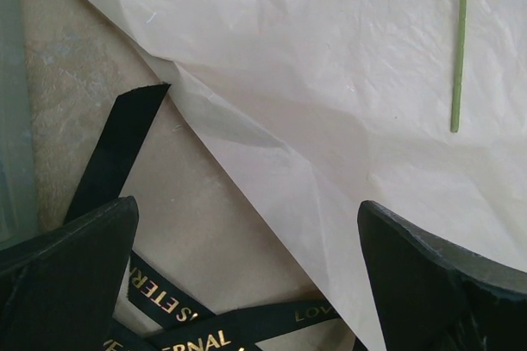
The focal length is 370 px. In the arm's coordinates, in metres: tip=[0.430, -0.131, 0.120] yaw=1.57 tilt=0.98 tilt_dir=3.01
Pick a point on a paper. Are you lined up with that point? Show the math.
Paper: at (299, 25)
Spot straight below the gripper: (223, 201)
Gap right in the picture ≈ 0.054 m
Gap up in the picture ≈ 0.128 m
Picture right, in the arm's axes = (cos(yaw), sin(yaw)) = (cos(1.57), sin(1.57)) = (0.001, 1.000)
Picture up, in the arm's axes = (-sin(yaw), cos(yaw)) = (-1.000, 0.001)
Move = gap right * picture right + gap up * picture up = 0.054 * (0.001, 1.000) + 0.128 * (-1.000, 0.001) = (-0.128, 0.054) m
Goal = tip + move = (0.430, -0.131) + (-0.128, 0.054) = (0.302, -0.077) m
Distance to move = sqrt((-0.128)^2 + 0.054^2) = 0.139 m
Lined up (within 0.02 m)? 0.139 >= 0.02, so no
